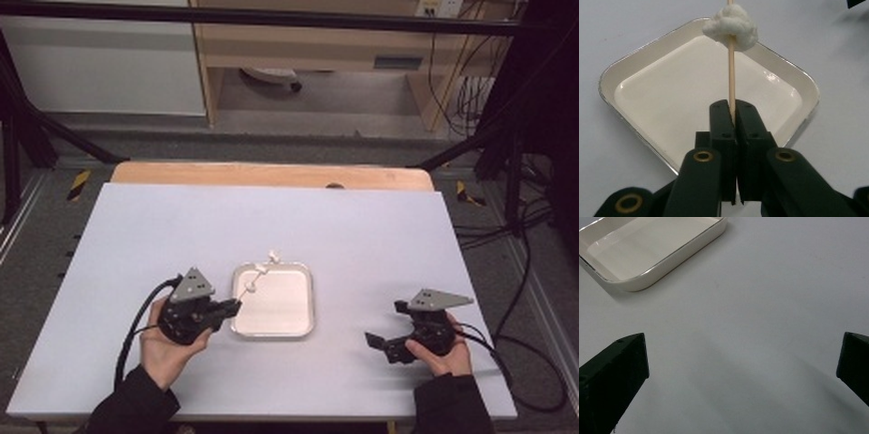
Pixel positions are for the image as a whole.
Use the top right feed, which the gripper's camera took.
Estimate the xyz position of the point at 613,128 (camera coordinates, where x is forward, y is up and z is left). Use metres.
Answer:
(0.179, -0.016, 0.088)

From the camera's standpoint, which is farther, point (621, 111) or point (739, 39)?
point (621, 111)

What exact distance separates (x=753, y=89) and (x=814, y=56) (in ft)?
0.321

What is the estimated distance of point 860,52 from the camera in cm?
28.8

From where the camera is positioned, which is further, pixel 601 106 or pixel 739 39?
pixel 601 106

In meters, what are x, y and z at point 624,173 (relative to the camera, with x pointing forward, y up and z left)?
(0.161, -0.047, 0.071)

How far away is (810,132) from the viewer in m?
0.209

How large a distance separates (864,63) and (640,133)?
0.845 ft

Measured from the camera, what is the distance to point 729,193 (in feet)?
0.261

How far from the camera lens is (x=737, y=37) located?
0.424 ft

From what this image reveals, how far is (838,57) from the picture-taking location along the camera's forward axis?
0.277 meters

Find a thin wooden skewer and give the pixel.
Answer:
(732, 66)

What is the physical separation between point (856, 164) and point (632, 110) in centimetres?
19.1

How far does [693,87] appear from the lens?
21.4 centimetres

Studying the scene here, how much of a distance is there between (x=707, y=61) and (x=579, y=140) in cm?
13.5

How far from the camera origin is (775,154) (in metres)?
0.073

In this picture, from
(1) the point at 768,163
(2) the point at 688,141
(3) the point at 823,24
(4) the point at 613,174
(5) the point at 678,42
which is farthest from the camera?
(3) the point at 823,24

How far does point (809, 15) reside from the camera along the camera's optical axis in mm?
321

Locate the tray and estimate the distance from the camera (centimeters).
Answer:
[640,76], 21.1 centimeters
